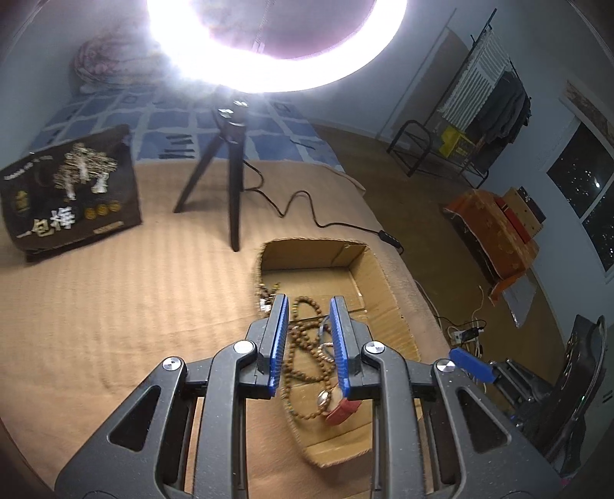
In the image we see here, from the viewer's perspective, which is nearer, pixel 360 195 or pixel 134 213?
pixel 134 213

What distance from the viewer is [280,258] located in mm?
317

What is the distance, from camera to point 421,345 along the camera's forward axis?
0.346 metres

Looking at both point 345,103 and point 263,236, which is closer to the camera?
point 263,236

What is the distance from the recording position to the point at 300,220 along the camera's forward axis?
43.0 centimetres

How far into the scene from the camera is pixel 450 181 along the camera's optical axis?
2135 millimetres

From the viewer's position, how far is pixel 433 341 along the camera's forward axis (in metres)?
0.361

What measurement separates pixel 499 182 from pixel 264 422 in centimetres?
321.6

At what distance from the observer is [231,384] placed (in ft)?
0.197

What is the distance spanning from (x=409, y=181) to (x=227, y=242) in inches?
64.82

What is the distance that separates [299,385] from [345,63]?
37.2cm

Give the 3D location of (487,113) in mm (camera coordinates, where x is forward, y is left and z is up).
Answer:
(1420, -1620, 1157)

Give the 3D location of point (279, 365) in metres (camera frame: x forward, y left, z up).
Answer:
(0.081, 0.011, -0.047)

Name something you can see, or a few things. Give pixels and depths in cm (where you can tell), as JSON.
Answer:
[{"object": "box", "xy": [384, 284], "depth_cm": 32.0}, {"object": "red tag", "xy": [344, 411], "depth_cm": 18.9}, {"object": "dark printed bag", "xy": [73, 192]}]

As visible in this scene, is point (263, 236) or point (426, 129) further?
point (426, 129)

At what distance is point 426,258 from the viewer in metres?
1.107

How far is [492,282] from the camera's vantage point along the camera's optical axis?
1.204m

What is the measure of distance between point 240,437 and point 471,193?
1732mm
